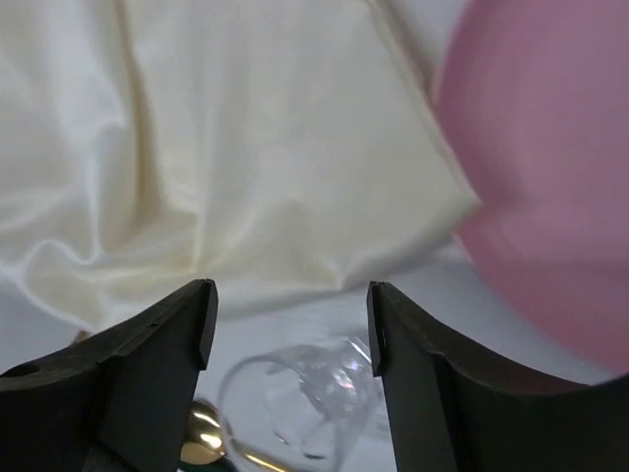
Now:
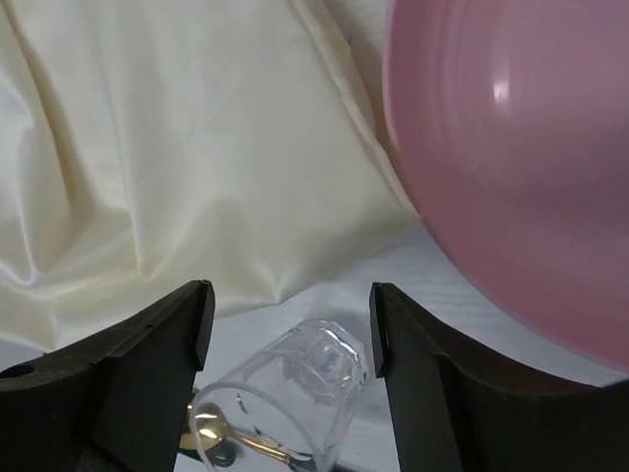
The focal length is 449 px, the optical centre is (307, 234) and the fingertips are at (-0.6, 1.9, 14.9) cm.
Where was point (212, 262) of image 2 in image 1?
[273, 256]
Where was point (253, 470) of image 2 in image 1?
out of view
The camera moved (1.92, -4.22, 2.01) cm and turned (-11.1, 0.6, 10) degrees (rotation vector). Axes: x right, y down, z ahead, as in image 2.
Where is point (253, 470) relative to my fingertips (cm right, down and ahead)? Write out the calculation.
Same point in image 1: out of view, so can't triangulate
Estimated depth: about 29.0 cm
Right of the camera: about -3.5 cm
Down from the camera: about 15.4 cm
From the fingertips = (right, down, depth) - fingertips = (-3.5, 15.4, 29.0) - (-0.6, 1.9, 14.9) = (-2.9, 13.5, 14.1) cm
Is that point where the fingertips would close? no
